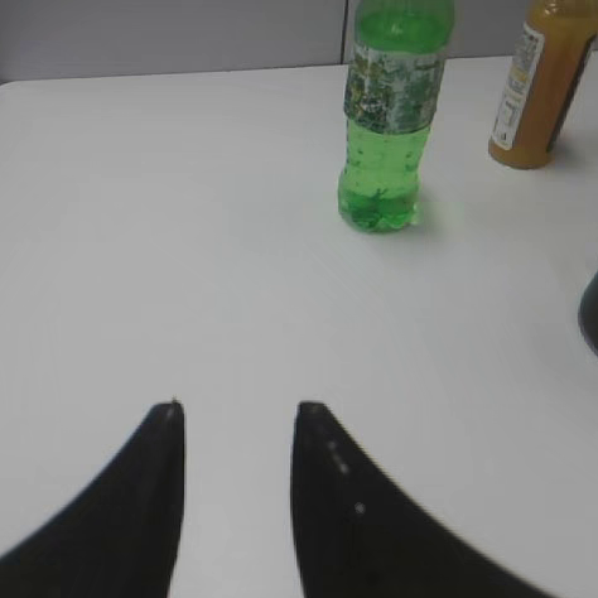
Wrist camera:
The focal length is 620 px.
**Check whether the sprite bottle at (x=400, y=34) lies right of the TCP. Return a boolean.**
true

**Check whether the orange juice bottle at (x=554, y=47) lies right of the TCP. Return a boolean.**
true

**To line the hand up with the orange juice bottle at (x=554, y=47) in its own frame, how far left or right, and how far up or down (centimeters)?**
Move 23 centimeters right and 8 centimeters up.

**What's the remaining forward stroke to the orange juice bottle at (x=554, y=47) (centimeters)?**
Roughly 37 centimeters ahead of the tips.

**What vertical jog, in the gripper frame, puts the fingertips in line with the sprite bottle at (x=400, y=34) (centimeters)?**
It's 8 centimeters up.

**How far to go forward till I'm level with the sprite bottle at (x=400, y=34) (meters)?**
I'd say 0.29 meters.

